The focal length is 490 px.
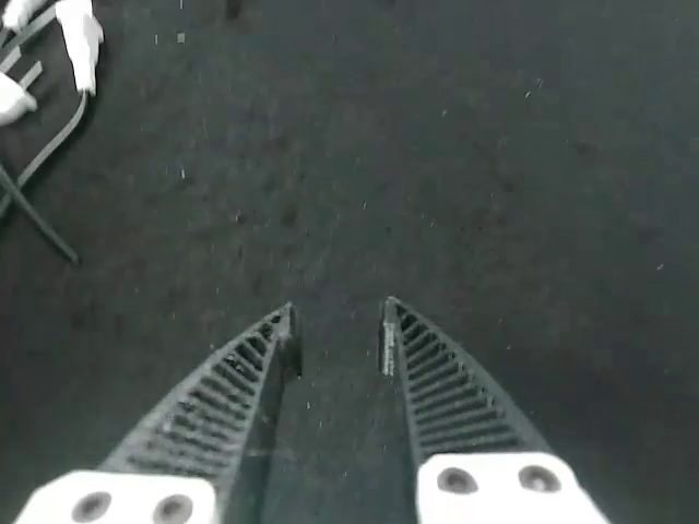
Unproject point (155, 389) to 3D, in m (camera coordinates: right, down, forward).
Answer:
(-0.072, 0.051, 0.191)

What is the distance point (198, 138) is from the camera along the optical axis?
23.0cm

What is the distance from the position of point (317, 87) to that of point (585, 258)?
0.148 metres

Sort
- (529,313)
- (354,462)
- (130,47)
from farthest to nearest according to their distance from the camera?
(130,47) > (529,313) > (354,462)

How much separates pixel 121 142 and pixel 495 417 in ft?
0.668

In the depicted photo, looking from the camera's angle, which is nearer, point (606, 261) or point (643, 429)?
point (643, 429)

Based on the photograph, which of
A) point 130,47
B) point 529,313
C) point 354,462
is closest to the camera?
point 354,462

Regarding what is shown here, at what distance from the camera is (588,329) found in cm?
20.9

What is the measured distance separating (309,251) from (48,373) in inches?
4.39

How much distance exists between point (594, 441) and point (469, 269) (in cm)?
8.2

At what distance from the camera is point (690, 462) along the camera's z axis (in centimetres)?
19.2

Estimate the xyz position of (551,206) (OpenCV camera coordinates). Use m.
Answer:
(0.095, -0.022, 0.228)

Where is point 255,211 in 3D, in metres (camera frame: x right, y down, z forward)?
(-0.039, -0.019, 0.219)

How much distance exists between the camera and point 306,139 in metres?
0.233

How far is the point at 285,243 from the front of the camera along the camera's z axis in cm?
21.5

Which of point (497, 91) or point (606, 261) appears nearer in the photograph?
point (606, 261)

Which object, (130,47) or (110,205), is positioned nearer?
(110,205)

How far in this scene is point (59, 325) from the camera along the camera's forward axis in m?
0.198

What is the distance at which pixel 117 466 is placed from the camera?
0.270 ft

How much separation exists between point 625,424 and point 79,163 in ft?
0.836

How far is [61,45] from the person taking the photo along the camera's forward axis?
0.244 m

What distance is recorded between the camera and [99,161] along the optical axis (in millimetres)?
224

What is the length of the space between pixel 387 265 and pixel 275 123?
0.285ft
